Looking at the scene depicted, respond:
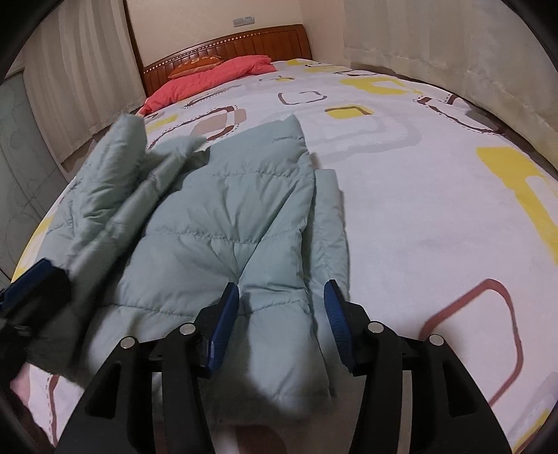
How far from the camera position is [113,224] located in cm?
11.4

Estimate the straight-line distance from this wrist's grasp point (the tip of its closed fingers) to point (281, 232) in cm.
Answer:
3.8

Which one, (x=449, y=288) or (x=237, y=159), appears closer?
(x=449, y=288)

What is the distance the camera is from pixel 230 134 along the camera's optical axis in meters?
0.348

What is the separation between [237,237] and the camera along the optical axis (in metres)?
0.135

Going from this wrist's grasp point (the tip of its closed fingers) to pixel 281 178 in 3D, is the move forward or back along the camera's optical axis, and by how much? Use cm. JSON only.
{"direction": "forward", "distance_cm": 2.7}

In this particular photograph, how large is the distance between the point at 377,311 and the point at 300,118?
338 millimetres

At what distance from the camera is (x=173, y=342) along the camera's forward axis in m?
0.063

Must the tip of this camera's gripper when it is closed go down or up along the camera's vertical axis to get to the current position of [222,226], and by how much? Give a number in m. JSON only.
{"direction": "up", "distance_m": 0.042}

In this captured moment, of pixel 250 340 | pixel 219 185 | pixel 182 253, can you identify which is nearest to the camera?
pixel 250 340

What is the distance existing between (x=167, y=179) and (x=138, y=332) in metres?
0.122

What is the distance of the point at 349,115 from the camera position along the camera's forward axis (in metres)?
0.325

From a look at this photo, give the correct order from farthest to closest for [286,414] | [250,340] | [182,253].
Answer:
[182,253], [250,340], [286,414]

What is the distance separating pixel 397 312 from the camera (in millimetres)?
117

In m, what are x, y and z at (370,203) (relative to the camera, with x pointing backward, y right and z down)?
(-0.181, 0.080, -0.028)

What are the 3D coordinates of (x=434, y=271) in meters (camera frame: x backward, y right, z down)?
(-0.128, 0.112, 0.027)

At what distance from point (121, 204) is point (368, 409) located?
184 mm

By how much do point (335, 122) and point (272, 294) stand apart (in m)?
0.304

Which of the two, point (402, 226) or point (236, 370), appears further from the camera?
point (402, 226)

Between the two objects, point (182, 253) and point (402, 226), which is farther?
point (402, 226)

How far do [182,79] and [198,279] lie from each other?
56.89 inches

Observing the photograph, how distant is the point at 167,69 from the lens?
1154 millimetres

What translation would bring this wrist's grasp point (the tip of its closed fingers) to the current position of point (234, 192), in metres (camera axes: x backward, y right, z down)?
(-0.020, -0.036, -0.067)

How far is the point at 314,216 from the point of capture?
0.153 metres

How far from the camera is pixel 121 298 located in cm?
10.1

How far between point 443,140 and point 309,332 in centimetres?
33.6

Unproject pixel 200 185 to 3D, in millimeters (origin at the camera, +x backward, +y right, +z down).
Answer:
(-153, -63, -38)
